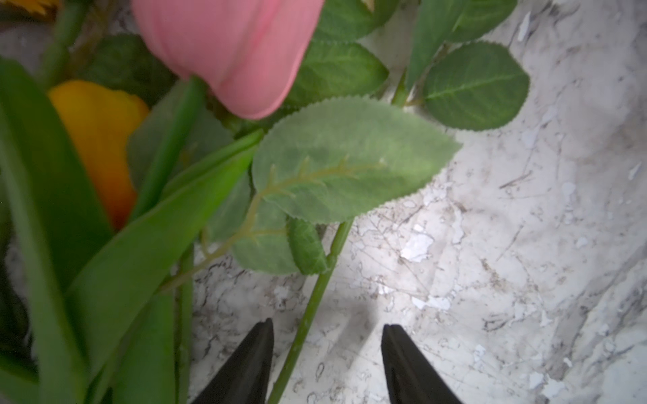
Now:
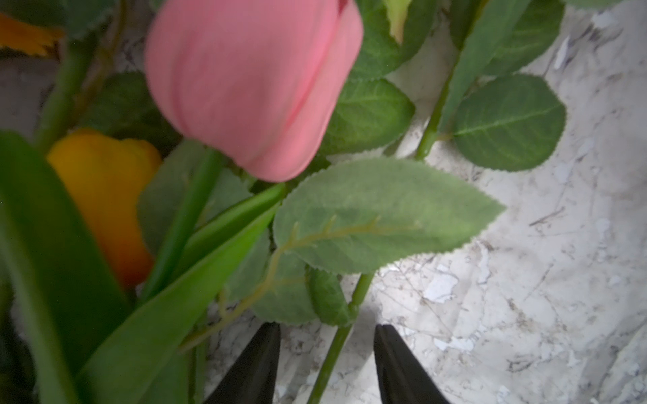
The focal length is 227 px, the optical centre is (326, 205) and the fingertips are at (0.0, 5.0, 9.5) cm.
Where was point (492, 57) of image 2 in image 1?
[457, 25]
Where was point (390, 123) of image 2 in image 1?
[363, 82]
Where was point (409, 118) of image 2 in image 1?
[381, 80]
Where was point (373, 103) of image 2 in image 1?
[347, 63]
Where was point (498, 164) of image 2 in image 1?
[465, 124]
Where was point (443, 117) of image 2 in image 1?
[409, 74]
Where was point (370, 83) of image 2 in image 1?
[344, 45]
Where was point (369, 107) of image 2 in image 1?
[342, 66]
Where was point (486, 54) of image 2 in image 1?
[445, 13]
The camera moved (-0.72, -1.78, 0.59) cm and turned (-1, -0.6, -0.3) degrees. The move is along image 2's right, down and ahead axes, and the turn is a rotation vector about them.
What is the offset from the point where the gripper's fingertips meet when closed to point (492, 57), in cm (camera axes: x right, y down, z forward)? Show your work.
Same point in image 1: (457, 25)
Lens distortion: small
Without the rotation = (457, 25) rotated by (1, 0.6, 0.3) degrees = (463, 18)
Disparity in y = 18 - 57 = -39 px
Pixels from centre = 18 - 205 = -187 px
Depth = (focal length × move down - pixels from centre × move ahead) / disparity = (227 × (-1.78) - (-187) × 0.59) / (-39) = (-404.06 - (-110.33)) / (-39) = -293.73 / (-39) = 7.5 cm
Right of the camera ≈ 5.5 cm
Down from the camera ≈ -4.6 cm
Offset = (right, down, depth) - fingertips = (5.5, -4.6, 7.5) - (0.0, 5.0, 9.5) = (5.5, -9.6, -2.0) cm
Would the fingertips close on that exact spot? no
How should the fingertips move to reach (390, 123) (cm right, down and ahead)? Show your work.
Same point in image 1: (363, 82)
Lens distortion: small
Without the rotation = (363, 82) rotated by (1, 0.6, 0.3) degrees = (366, 77)
Disparity in y = 77 - 123 = -46 px
Pixels from centre = 77 - 205 = -128 px
Depth = (focal length × move down - pixels from centre × move ahead) / disparity = (227 × (-1.78) - (-128) × 0.59) / (-46) = (-404.06 - (-75.52)) / (-46) = -328.54 / (-46) = 7.1 cm
Right of the camera ≈ 2.0 cm
Down from the camera ≈ -2.4 cm
Offset = (right, down, depth) - fingertips = (2.0, -2.4, 7.1) - (0.0, 5.0, 9.5) = (2.0, -7.4, -2.4) cm
Would the fingertips close on that exact spot? no
